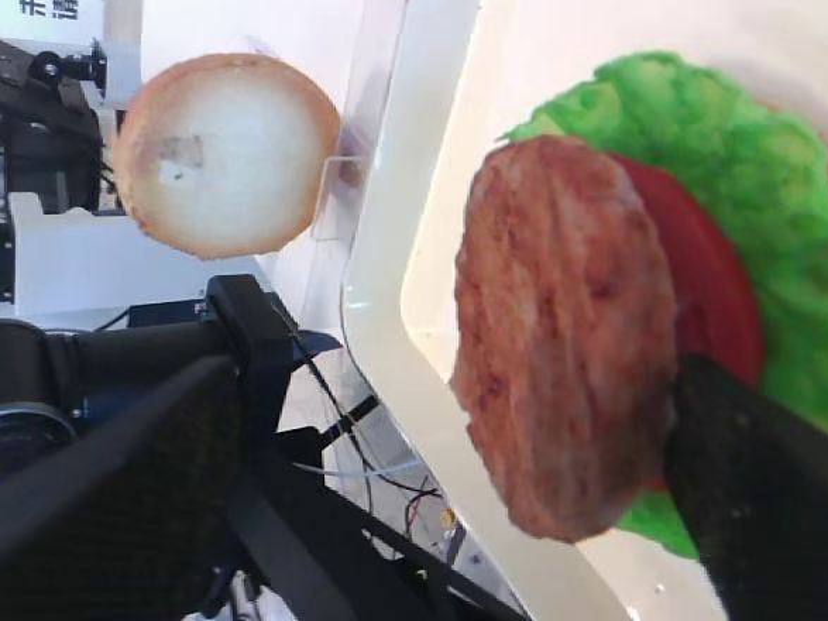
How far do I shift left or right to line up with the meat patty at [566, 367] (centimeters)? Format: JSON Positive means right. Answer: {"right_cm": 2.0}
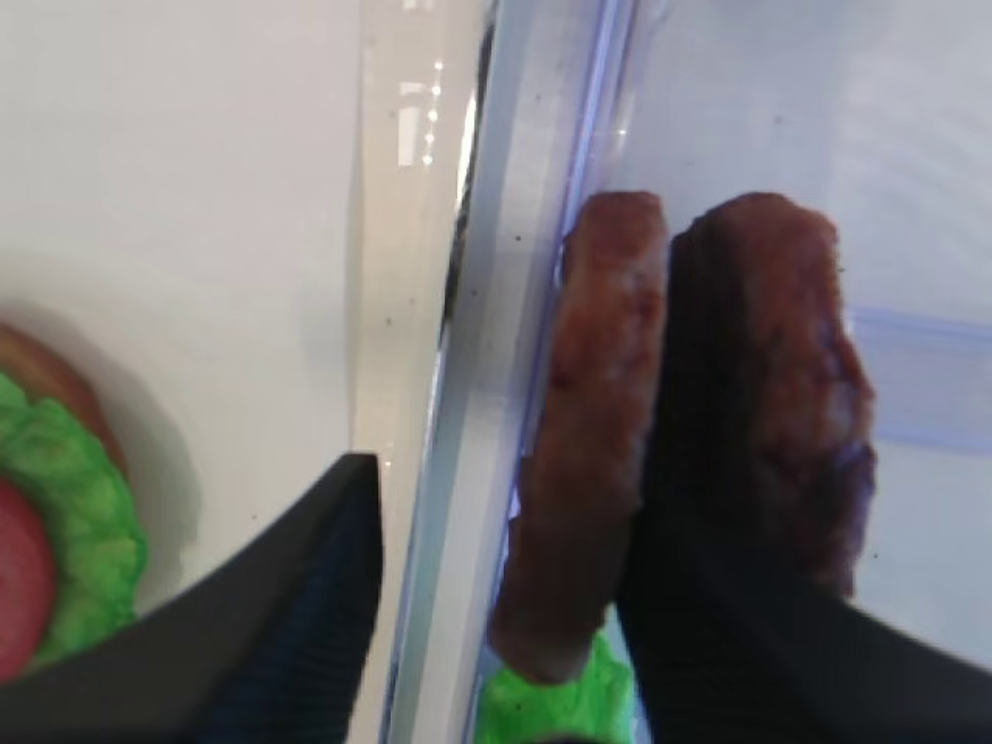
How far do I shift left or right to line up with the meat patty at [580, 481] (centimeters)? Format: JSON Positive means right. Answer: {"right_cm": 1.1}
